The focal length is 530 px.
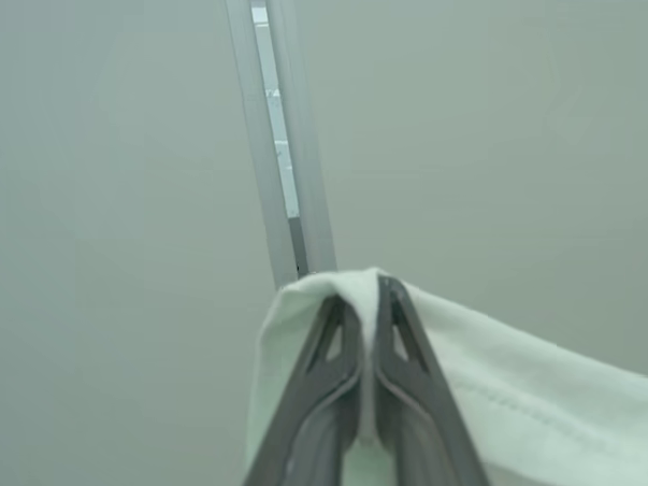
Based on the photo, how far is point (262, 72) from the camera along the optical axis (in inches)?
26.00

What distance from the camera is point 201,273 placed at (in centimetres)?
63.0

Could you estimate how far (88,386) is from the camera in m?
0.59

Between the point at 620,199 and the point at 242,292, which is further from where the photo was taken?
the point at 620,199

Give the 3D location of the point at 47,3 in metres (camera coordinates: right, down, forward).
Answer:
(-0.307, -0.267, 0.596)

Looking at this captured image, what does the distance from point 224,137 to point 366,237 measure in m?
0.22

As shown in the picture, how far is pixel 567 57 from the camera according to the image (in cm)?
78.8

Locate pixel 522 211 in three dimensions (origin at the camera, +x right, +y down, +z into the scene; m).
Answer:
(0.294, -0.047, 0.758)

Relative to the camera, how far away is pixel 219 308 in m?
0.63

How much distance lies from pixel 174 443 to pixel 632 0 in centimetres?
95.2

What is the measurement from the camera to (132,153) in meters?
0.61

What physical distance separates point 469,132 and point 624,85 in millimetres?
305

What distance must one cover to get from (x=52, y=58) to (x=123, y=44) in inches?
3.06

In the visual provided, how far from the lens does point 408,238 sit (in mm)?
705

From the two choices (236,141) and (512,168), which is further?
(512,168)

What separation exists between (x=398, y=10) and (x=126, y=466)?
67.0 centimetres

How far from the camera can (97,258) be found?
59.7 centimetres

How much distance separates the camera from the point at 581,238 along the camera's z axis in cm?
78.7

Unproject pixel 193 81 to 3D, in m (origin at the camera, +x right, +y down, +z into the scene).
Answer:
(-0.154, -0.194, 0.637)

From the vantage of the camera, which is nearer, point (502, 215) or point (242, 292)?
point (242, 292)

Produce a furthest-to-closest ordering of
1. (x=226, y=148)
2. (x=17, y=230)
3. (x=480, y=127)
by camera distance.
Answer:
(x=480, y=127), (x=226, y=148), (x=17, y=230)

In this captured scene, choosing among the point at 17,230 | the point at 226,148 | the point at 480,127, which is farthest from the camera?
the point at 480,127

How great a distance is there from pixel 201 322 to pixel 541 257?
1.627ft
